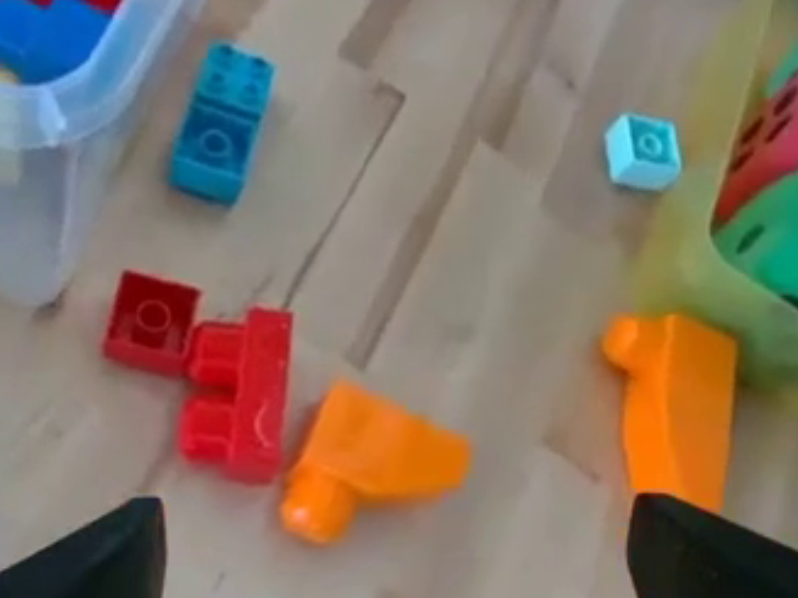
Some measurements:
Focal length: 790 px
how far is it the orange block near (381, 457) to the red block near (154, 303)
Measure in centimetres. 10.7 centimeters.
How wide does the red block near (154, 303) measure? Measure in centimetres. 3.1 centimeters.
